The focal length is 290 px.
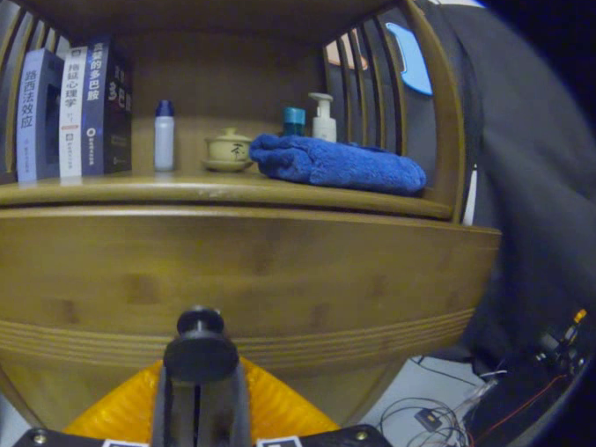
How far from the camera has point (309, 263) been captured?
0.21m

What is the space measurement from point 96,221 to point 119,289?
6.1 centimetres

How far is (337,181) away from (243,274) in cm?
14.4

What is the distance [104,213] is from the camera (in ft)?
0.54

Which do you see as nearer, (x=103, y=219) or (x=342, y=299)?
(x=103, y=219)

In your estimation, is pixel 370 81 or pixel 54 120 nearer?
pixel 54 120

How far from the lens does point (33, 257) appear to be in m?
0.14

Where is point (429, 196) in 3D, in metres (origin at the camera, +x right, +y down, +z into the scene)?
(0.165, -0.041, 0.328)

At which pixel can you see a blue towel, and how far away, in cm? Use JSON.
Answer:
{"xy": [336, 164], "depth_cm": 27.7}

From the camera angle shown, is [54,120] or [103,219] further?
[54,120]

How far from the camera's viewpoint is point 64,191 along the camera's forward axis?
0.540 feet

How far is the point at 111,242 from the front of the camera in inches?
6.56

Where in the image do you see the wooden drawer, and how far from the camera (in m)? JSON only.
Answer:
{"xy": [195, 282], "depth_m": 0.189}

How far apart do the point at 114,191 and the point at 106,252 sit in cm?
5.3

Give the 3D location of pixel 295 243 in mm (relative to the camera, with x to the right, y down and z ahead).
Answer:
(-2, 16, 207)

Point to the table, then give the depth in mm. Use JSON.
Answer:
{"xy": [195, 191], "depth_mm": 194}

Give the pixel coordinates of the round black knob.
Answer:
[200,351]

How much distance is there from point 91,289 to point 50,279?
3.5 centimetres

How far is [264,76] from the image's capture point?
53.3cm

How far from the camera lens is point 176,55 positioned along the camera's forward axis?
45.2cm

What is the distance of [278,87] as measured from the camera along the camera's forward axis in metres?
0.55
